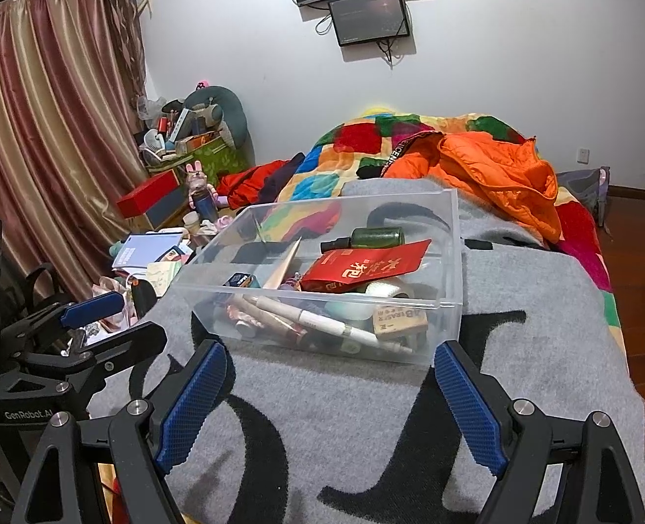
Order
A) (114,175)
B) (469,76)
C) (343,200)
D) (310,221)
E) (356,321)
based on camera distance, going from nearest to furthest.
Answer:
1. (356,321)
2. (343,200)
3. (310,221)
4. (469,76)
5. (114,175)

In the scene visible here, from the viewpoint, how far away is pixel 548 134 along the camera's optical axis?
4.313 feet

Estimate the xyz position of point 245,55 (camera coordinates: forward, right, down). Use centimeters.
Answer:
(158.5, -50.2, -133.4)

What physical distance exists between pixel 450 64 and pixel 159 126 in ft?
6.375

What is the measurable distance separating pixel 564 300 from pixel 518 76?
1669 millimetres

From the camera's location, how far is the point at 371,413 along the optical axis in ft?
0.639

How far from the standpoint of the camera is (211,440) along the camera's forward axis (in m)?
0.196

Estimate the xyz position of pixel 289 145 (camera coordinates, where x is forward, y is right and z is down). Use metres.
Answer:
(1.952, -0.227, -0.789)

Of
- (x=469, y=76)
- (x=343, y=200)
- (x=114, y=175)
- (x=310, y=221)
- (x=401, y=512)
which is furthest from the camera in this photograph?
(x=114, y=175)

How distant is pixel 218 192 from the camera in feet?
4.555

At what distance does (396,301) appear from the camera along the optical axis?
0.183 meters

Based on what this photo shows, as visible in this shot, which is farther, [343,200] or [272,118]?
[272,118]

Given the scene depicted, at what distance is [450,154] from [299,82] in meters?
1.503

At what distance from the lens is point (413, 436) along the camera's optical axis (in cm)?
17.2

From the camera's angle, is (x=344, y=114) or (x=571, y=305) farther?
(x=344, y=114)

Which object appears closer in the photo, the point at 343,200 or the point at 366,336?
the point at 366,336

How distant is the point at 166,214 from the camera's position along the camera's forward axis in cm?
125.0

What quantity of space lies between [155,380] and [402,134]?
2.924 ft

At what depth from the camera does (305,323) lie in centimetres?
23.1

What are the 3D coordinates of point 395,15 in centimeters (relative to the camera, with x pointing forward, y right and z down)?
(115.6, 37.0, -128.2)

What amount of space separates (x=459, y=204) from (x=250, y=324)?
401 mm

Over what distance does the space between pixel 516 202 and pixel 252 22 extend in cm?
188.9

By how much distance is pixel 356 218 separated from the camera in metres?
0.335
